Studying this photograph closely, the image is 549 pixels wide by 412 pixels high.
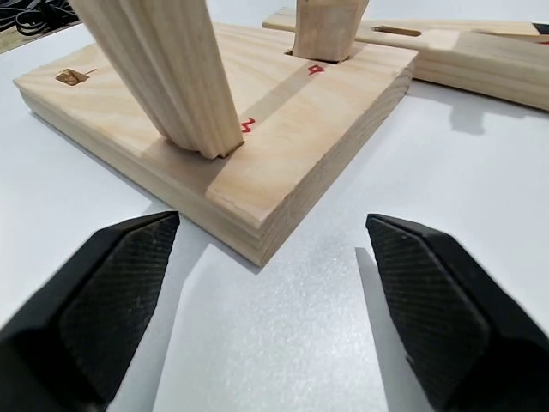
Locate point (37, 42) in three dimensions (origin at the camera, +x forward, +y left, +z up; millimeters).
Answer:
(356, 333, 241)

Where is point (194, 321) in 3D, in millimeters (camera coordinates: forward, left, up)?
(96, 29, -40)

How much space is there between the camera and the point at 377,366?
0.274 feet

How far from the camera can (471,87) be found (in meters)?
0.18

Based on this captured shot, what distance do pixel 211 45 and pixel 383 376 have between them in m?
0.12

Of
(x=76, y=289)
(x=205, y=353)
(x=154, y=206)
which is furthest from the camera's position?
(x=154, y=206)

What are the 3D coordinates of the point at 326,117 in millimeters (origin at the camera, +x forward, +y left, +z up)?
(131, -27, 49)

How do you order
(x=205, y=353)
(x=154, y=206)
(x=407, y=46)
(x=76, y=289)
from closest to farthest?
(x=76, y=289) → (x=205, y=353) → (x=154, y=206) → (x=407, y=46)

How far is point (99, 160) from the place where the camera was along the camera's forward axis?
0.551ft

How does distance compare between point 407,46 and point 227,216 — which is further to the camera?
point 407,46

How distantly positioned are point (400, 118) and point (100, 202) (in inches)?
7.28

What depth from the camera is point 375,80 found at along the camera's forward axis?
0.505 ft

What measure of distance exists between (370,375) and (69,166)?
197 mm

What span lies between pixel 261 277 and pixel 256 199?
0.03 metres

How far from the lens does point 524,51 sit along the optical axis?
168mm

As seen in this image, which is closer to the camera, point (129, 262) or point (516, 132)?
point (129, 262)

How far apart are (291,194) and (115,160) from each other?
4.35 inches

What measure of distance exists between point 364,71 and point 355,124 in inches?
2.28

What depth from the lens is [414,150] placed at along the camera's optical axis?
14.5 centimetres

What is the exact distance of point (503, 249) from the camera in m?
0.10

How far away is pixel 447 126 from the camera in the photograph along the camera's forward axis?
0.510 ft

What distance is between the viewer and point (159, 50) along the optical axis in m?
0.08

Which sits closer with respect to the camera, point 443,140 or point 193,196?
point 193,196
